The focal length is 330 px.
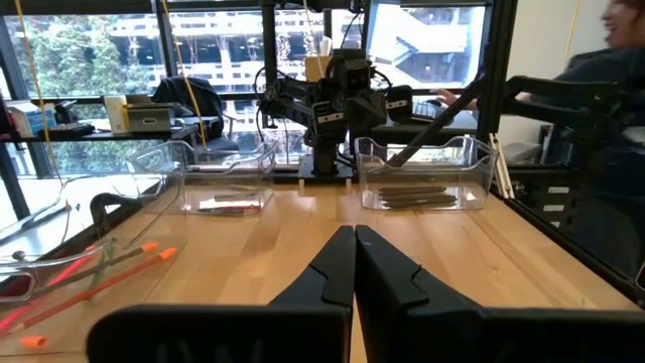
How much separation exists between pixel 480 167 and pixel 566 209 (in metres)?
0.314

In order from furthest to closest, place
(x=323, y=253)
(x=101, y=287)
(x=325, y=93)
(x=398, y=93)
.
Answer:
(x=325, y=93)
(x=398, y=93)
(x=101, y=287)
(x=323, y=253)

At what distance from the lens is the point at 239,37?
3.084m

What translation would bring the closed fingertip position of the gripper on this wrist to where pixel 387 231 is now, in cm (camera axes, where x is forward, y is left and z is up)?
(42.2, -9.1, -5.7)

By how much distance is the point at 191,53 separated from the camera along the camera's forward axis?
311.9cm

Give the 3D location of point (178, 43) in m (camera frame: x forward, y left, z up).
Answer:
(3.070, 1.387, 1.335)

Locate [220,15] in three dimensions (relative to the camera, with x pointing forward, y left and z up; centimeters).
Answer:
(302.5, 98.1, 157.8)

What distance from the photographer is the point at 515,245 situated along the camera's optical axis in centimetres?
47.8

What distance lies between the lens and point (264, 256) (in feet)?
1.527

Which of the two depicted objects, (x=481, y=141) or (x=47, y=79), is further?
(x=47, y=79)

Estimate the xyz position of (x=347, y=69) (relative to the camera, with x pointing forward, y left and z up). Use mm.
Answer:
(581, -39, 206)

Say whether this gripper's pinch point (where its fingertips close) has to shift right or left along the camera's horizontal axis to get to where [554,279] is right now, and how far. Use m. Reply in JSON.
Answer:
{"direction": "right", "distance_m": 0.275}

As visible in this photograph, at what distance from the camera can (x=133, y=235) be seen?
1.748 ft

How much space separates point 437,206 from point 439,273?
0.742 feet

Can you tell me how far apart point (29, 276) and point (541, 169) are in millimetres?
949

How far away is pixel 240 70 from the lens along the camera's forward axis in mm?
3167

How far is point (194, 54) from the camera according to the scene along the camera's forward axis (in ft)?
10.247

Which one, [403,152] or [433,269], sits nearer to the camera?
[433,269]

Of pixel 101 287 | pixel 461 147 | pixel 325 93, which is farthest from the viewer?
pixel 461 147

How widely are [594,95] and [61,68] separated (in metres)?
4.085

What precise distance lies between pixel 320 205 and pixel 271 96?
1.234 ft

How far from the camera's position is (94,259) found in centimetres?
45.8

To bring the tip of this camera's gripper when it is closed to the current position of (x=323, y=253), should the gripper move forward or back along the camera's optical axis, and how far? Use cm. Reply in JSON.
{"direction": "back", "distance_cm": 2.8}

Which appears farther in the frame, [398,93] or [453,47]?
[453,47]

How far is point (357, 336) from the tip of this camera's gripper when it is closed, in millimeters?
252

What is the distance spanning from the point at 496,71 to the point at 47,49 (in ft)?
13.086

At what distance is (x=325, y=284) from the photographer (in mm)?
65
